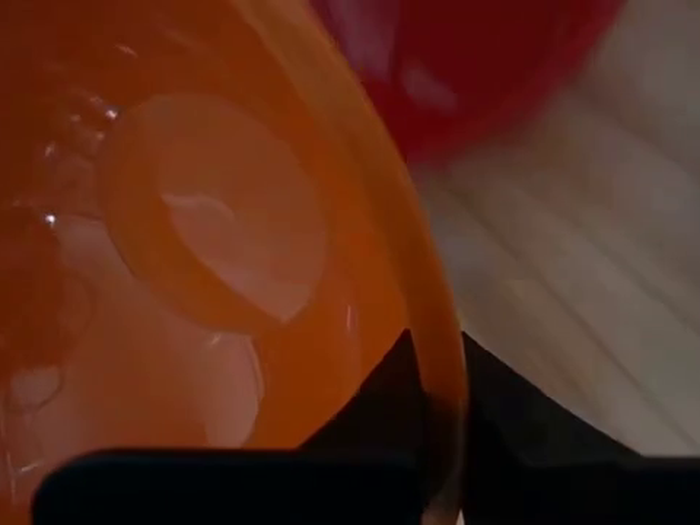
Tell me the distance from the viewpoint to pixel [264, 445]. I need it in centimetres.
14 centimetres

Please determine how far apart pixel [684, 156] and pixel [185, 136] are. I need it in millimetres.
235 millimetres

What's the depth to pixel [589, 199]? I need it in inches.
10 inches

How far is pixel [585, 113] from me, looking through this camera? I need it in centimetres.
26 centimetres

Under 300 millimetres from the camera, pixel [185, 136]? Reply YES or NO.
YES

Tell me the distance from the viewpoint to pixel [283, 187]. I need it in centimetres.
13 centimetres

